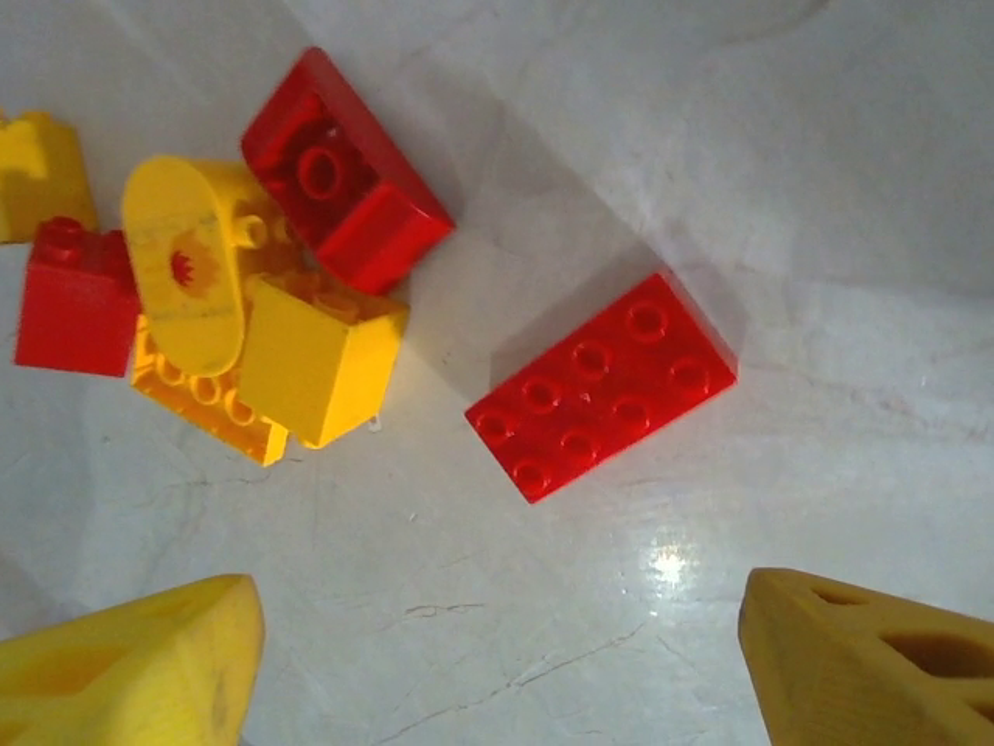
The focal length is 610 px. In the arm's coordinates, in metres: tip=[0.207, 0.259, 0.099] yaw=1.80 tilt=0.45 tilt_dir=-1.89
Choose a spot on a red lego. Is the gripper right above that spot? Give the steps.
Red lego: at (643, 361)
Spot straight below the gripper: (598, 460)
Gap right in the image ≈ 0.010 m
Gap up in the image ≈ 0.025 m
Image right, in the arm's axes = (cos(yaw), sin(yaw)) = (cos(1.80), sin(1.80)) = (-0.227, 0.974)
Image up, in the arm's axes = (-sin(yaw), cos(yaw)) = (-0.974, -0.227)
Move = gap right × image right + gap up × image up = 0.010 × (-0.227, 0.974) + 0.025 × (-0.974, -0.227) = (-0.027, 0.004) m
Target = tip + move = (0.207, 0.259) + (-0.027, 0.004) = (0.180, 0.263) m
Distance to move = √((-0.027)² + 0.004²) = 0.027 m
Lined up (within 0.02 m)? 0.027 ≥ 0.02, so no
